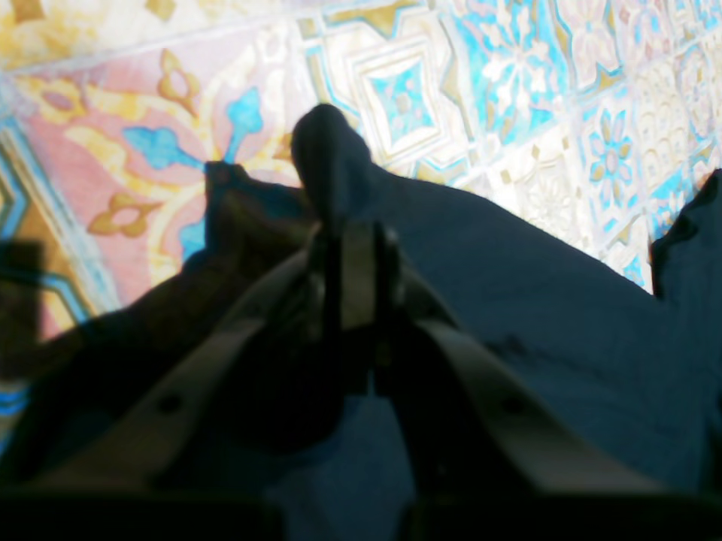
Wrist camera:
Input: How much further away from here is the spot at pixel column 383, row 58 than the spot at pixel column 13, row 83 in cm?
Output: It's 6.9cm deeper.
Input: How much more remote from the camera is the spot at pixel column 76, row 161 than the spot at pixel column 480, row 397 in cm?
Output: 4.8cm, approximately.
Input: What's the depth of the spot at pixel column 681, row 169 in this frame in cm?
Output: It's 37.2cm away.
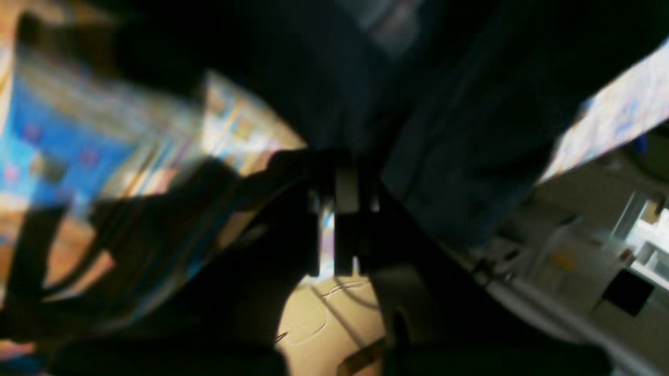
Input: How much further away from here is the spot at pixel column 601, row 114 than the spot at pixel column 96, row 322 in cm?
Output: It's 13.6cm deeper.
Input: How much more remote from the camera is the spot at pixel column 623, row 124 than the spot at pixel column 121, row 155 in cm?
Output: 19.0cm, approximately.
Input: What's the depth of the spot at pixel column 215, row 164 in this frame in cm?
Output: It's 9.6cm away.
